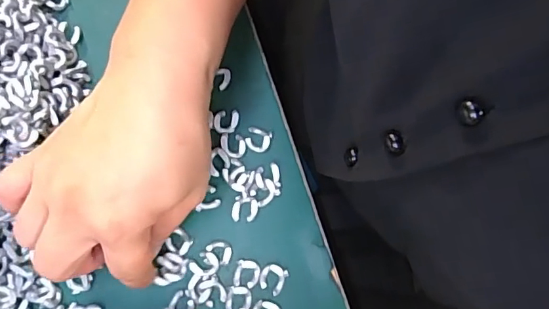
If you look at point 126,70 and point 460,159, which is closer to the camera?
point 460,159

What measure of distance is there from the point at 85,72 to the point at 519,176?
248mm

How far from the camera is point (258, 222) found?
0.900 ft

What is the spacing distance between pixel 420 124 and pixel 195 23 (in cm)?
11.1

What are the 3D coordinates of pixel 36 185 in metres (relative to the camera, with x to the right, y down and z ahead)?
(-0.114, 0.015, 0.215)

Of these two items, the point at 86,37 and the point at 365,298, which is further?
the point at 365,298

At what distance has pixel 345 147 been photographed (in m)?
0.25

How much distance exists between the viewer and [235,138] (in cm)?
28.2

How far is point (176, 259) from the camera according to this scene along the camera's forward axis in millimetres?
269

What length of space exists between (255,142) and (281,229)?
2.19 inches

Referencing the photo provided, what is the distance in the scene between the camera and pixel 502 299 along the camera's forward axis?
0.20 meters

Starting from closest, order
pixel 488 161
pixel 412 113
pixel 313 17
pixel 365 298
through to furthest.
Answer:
pixel 488 161
pixel 412 113
pixel 313 17
pixel 365 298

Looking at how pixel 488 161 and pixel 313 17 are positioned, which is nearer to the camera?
pixel 488 161

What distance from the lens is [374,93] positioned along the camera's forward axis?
0.685ft

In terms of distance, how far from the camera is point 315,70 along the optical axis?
30.2 centimetres

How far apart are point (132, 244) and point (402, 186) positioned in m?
0.13

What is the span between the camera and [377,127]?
0.699 feet

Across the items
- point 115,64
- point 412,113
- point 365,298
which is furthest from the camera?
point 365,298

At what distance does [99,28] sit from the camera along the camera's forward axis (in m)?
0.29

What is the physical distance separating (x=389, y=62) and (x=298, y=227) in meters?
0.12

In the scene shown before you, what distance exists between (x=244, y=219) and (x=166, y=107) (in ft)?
0.32

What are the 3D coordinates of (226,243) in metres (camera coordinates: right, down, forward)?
(-0.029, 0.053, 0.272)

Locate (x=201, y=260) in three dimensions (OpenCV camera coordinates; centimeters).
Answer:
(-4.4, 6.2, 26.9)
